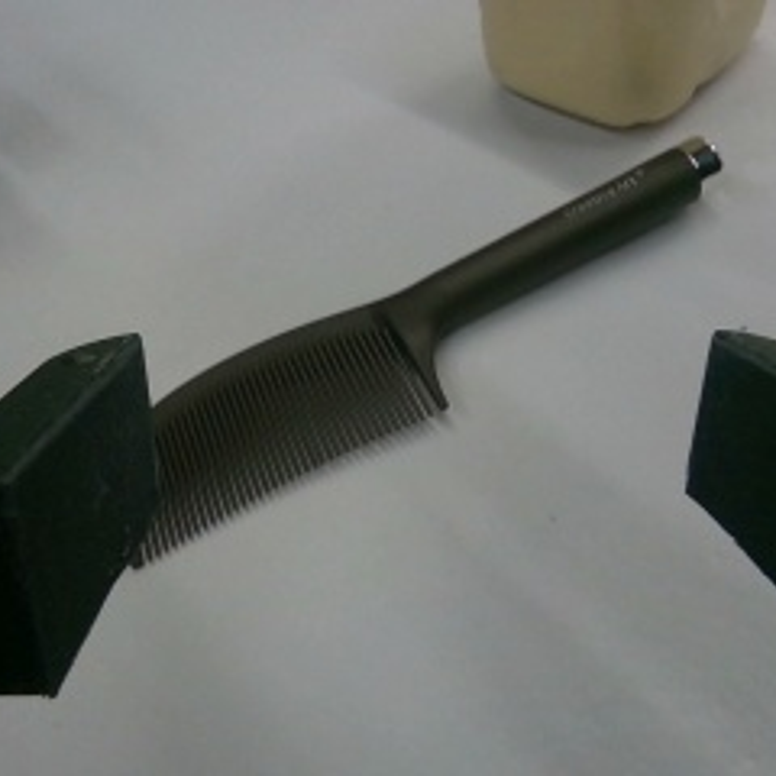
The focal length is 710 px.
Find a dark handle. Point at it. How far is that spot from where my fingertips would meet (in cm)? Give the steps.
Where the fingertips would meet: pixel (429, 428), depth ≈ 11.2 cm
Dark handle: pixel (599, 218), depth ≈ 21.9 cm
Forward = object depth - fingertip depth = 21.9 - 11.2 = 10.7 cm
Right of the fingertips ≈ 6.2 cm
Down from the fingertips ≈ -5.9 cm
Distance = √(forward² + right² + down²) = √(10.7² + 6.2² + (-5.9)²) = 13.7 cm
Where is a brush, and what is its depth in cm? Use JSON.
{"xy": [331, 386], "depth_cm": 21.6}
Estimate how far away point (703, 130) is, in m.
0.250
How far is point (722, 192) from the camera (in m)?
0.233
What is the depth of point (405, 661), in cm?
17.4
